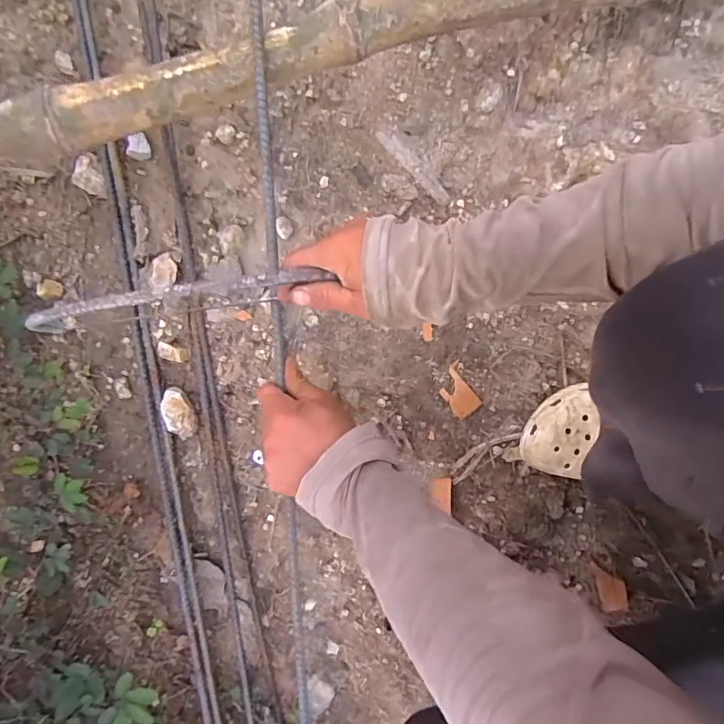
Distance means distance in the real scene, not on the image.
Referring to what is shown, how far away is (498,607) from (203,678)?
1.464 feet

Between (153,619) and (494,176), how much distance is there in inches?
25.83

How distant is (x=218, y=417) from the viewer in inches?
23.33

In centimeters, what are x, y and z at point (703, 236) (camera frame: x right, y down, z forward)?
(21.0, -7.7, 31.0)

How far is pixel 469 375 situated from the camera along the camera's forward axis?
1.939 feet

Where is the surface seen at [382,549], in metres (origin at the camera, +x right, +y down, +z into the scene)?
(0.015, 0.135, 0.366)

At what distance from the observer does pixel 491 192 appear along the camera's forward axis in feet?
1.945

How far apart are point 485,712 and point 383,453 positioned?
0.211 meters

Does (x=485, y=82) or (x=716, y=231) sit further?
(x=485, y=82)

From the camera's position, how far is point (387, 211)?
585 millimetres

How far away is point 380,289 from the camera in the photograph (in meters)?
0.355

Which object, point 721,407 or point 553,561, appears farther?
point 553,561

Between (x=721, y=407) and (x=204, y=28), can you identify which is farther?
(x=204, y=28)

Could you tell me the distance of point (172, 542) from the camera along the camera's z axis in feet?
1.975

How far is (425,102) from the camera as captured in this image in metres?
0.599

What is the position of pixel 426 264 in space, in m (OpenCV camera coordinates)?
(0.045, -0.068, 0.351)

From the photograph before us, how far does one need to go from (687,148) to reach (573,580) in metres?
0.515

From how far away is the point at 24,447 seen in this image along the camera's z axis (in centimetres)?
55.2

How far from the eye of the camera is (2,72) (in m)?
0.564

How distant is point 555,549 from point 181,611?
0.471m

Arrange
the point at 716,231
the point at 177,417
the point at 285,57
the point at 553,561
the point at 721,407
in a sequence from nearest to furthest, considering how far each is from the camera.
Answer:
the point at 721,407, the point at 716,231, the point at 285,57, the point at 177,417, the point at 553,561

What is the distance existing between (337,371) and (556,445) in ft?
0.844

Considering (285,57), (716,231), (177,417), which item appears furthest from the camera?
(177,417)
